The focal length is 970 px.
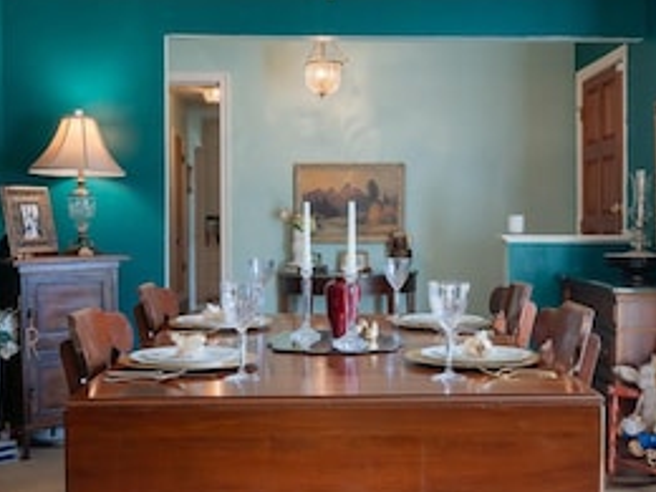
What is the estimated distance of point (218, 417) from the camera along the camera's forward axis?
1.91 m

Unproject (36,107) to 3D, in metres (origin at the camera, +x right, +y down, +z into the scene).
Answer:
(-1.47, -0.71, 4.97)

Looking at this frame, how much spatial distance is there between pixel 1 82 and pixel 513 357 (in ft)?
11.6

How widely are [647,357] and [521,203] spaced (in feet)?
9.81

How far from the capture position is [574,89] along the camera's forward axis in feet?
22.2

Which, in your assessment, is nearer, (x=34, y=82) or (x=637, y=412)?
(x=637, y=412)

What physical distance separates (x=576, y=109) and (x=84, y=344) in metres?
5.06

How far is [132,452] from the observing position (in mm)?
1909

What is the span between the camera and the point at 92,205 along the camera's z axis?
190 inches

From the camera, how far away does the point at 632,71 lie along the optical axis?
5238 mm

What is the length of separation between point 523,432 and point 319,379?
0.45 meters

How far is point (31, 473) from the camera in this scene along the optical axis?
13.8 feet

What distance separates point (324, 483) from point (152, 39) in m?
3.52

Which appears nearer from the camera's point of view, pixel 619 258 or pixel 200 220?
pixel 619 258

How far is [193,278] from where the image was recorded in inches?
326

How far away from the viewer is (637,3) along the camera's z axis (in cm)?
495

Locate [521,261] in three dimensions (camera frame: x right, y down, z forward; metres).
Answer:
(0.99, 0.08, 4.87)

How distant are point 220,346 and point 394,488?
0.81 m

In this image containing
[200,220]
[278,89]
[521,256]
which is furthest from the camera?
[200,220]

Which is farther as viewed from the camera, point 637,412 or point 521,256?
point 521,256

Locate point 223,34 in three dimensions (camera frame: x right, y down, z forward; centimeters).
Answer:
(-53, -109, 498)

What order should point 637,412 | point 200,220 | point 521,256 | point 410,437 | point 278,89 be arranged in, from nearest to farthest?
point 410,437, point 637,412, point 521,256, point 278,89, point 200,220

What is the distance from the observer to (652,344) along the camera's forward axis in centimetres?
403
